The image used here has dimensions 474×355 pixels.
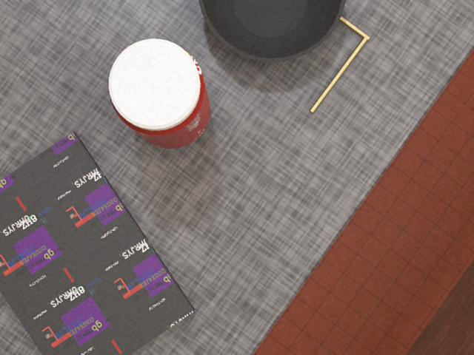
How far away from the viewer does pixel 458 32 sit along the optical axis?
2.191 ft

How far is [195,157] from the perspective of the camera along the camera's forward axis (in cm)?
66.4

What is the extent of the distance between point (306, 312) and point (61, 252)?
0.749 metres

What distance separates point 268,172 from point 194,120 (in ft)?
0.420

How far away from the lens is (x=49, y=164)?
2.140 feet

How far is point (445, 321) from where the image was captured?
49.72 inches

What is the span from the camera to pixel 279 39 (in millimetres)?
661

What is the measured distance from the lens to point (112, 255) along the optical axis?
0.649 metres

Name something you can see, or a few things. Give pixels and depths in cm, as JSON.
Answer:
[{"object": "jar", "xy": [160, 93], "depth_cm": 52.1}]

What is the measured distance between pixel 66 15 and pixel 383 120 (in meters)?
0.271

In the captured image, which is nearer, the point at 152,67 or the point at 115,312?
the point at 152,67

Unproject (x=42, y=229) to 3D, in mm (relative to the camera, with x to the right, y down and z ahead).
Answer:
(-154, 41, 650)

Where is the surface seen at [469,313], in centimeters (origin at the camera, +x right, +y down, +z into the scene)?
(33.7, 19.7, 118.7)

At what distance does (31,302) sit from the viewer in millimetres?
648

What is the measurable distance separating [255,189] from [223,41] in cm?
12.2

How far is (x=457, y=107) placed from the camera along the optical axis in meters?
1.350

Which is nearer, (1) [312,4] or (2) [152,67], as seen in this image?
(2) [152,67]
